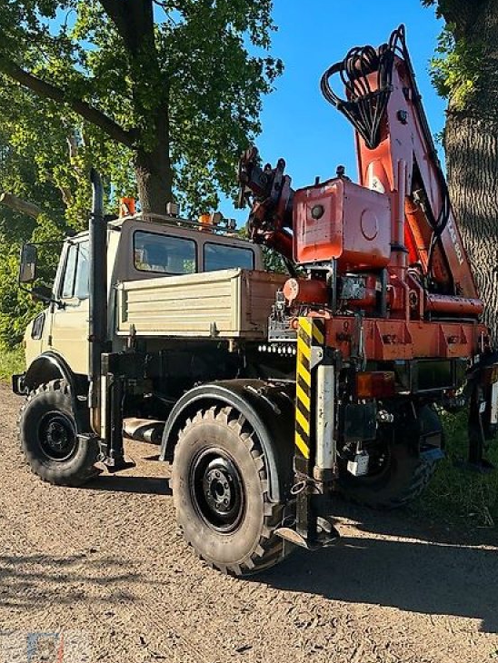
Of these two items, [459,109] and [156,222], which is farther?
[459,109]

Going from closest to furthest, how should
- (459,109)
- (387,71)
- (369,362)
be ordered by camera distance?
(369,362) → (387,71) → (459,109)

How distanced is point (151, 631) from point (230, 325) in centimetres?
196

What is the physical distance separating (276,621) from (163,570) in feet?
3.19

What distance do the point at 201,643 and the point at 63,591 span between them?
105cm

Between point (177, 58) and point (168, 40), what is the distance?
504 mm

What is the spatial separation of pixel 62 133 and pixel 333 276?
12.3 metres

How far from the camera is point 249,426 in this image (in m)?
3.92

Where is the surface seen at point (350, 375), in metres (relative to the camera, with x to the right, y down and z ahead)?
(0.64, 0.28, 3.74)

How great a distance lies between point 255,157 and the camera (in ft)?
15.8

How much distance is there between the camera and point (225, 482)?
4044 mm

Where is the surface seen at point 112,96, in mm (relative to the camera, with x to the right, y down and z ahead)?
(-3000, -5155, 13092)

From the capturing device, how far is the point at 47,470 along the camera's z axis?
19.7ft

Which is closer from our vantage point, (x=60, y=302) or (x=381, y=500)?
(x=381, y=500)

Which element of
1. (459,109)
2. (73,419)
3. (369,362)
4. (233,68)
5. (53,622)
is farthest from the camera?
(233,68)

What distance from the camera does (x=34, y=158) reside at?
17.8 m

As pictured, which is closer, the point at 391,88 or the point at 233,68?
the point at 391,88

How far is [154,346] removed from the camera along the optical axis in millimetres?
5304

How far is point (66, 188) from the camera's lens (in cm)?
1767

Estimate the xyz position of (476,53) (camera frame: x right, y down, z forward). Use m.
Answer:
(2.85, -3.49, 7.42)

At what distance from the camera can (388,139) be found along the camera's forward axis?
16.1 feet

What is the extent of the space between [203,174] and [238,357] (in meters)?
11.3

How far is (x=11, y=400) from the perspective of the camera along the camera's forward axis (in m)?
12.0
